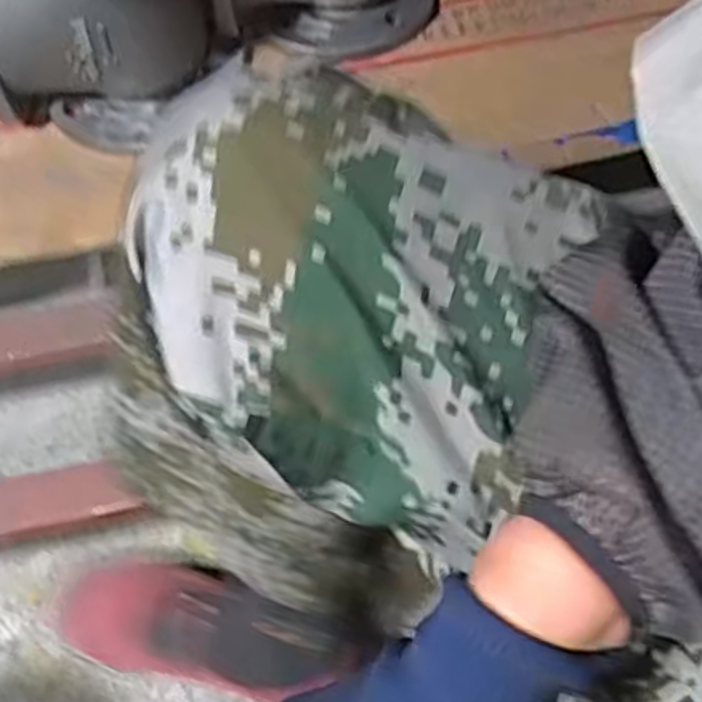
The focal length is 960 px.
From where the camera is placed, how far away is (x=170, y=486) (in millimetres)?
536

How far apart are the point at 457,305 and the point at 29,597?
0.527 m

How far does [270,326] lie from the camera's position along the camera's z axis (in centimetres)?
34.6

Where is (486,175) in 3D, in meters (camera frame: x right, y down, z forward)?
(0.050, -0.065, 0.358)

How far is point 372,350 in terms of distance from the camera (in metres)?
0.342

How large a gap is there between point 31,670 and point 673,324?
584mm

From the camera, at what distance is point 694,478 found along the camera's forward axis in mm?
283

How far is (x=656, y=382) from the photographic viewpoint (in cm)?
29.4

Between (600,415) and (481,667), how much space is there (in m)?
0.082

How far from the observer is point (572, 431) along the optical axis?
0.286 meters

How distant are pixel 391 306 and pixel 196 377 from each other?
2.99 inches

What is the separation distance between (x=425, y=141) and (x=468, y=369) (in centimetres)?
8.6

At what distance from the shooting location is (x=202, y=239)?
33.9 centimetres

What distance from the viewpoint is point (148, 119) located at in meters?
0.801

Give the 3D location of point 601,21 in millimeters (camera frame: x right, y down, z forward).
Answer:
(223, -293, 871)

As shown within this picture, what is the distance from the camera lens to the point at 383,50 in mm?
867

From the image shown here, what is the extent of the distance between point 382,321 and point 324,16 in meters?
0.572

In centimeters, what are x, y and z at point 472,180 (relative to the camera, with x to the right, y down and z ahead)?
(4.4, -6.3, 35.7)
